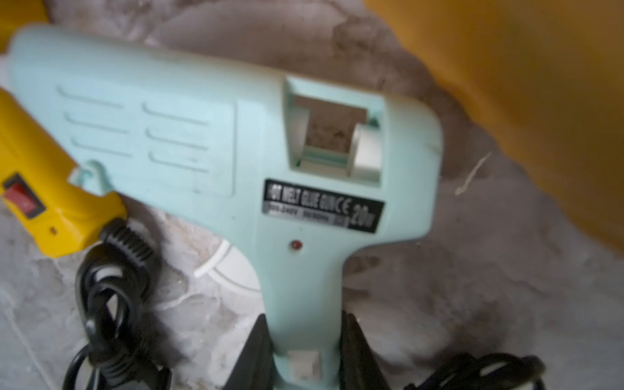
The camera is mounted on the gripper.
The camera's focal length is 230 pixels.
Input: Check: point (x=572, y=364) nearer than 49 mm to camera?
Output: No.
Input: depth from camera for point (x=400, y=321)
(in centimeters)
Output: Approximately 10.6 cm.
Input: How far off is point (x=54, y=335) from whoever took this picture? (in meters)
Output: Depth: 0.132 m.
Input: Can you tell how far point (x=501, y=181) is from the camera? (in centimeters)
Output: Maybe 8.7 cm.
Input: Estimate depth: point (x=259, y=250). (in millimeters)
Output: 63 mm.
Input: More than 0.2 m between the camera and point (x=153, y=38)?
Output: No.
